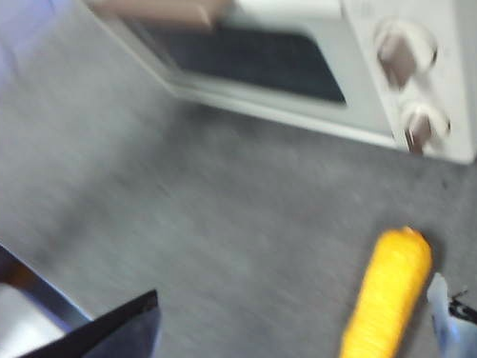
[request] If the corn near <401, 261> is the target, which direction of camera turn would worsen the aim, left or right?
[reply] left
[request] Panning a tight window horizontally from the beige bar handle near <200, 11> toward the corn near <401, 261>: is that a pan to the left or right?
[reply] right
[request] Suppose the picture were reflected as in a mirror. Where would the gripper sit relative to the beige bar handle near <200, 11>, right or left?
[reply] left
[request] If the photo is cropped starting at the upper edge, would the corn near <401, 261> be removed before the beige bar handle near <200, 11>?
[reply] no
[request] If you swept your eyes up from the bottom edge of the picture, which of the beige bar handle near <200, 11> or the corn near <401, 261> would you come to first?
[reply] the corn
